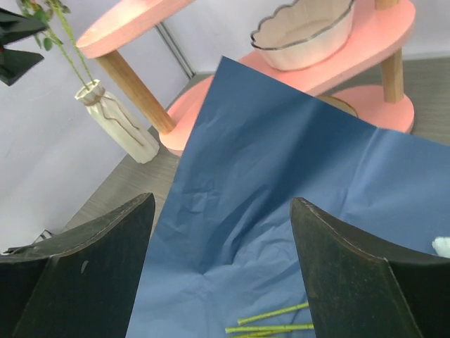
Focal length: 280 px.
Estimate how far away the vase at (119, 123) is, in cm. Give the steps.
Actual size: about 24.5 cm
Endpoints: (84, 87), (153, 158)
Size in pixels = sqrt((153 - 84)^2 + (158 - 87)^2) = 99 px
Depth = focal length * actual size / size in pixels = 280 * 24.5 / 99 = 69.3 cm
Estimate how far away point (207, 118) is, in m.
0.345
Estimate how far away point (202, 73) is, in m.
1.013
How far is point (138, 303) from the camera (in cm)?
46.4
